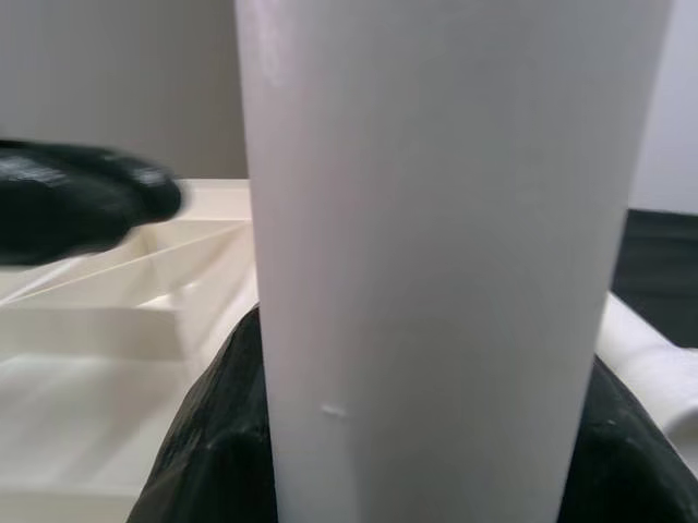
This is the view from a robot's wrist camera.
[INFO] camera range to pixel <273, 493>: 6.1 cm
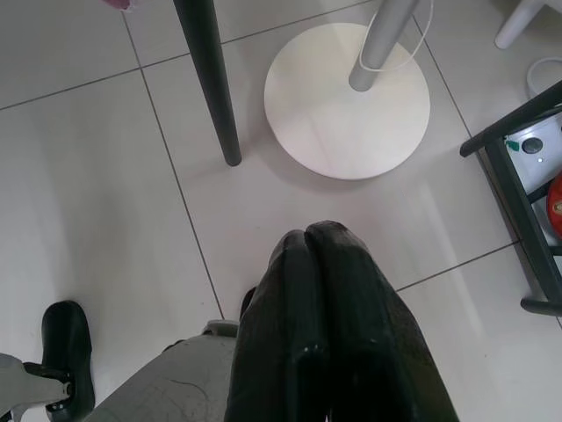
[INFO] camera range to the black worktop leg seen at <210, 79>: 37.2 cm
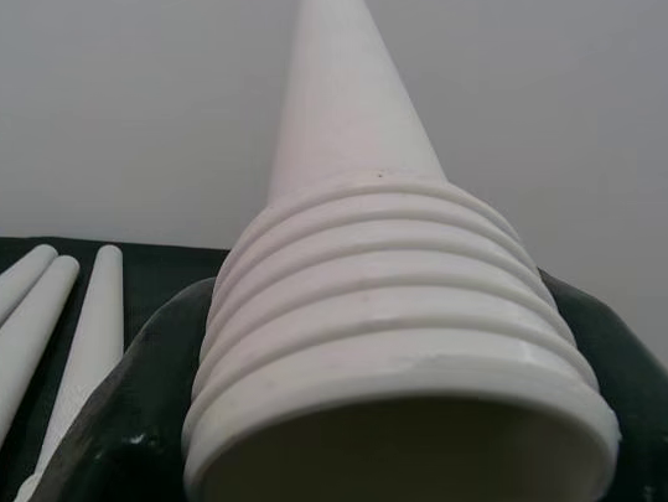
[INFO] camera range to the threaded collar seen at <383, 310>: 5.5 cm
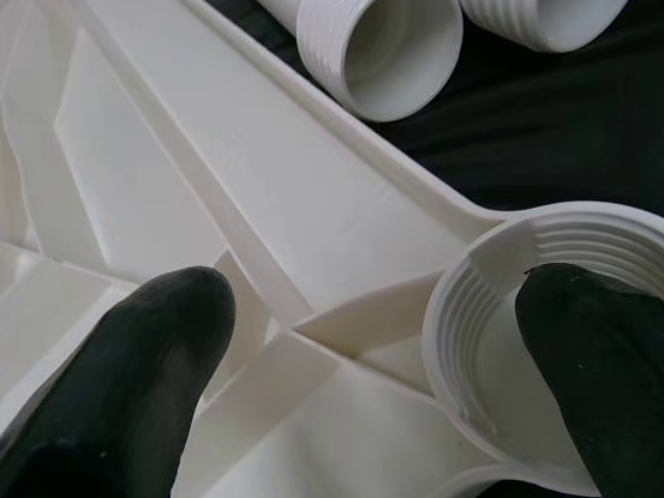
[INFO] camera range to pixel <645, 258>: 8.5 cm
